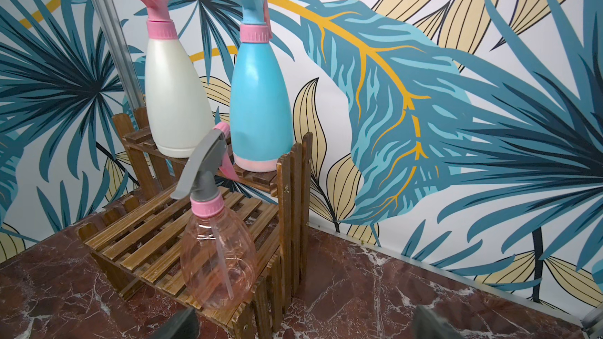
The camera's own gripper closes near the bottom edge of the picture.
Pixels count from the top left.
Prompt: Which is the shorter reach from the fingertips, the cream-white bottle seen at x=180, y=114 or the light blue bottle seen at x=260, y=110?
Response: The light blue bottle

